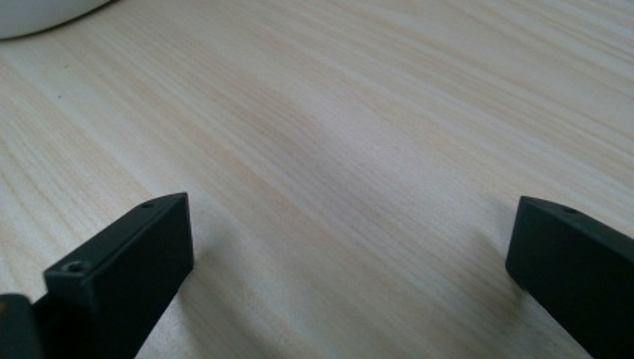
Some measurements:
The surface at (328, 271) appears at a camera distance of 10 centimetres.
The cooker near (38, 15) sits 13 centimetres from the camera.
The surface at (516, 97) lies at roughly 13 centimetres from the camera.
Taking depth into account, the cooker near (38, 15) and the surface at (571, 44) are 22 centimetres apart.
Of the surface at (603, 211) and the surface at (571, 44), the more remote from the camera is the surface at (571, 44).
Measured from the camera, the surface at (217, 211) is 11 centimetres away.
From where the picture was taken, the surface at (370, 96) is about 13 centimetres away.
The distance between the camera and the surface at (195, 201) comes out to 11 centimetres.
